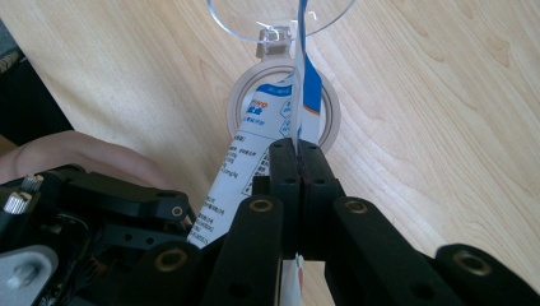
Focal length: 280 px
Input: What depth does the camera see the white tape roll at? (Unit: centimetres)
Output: about 19.0 cm
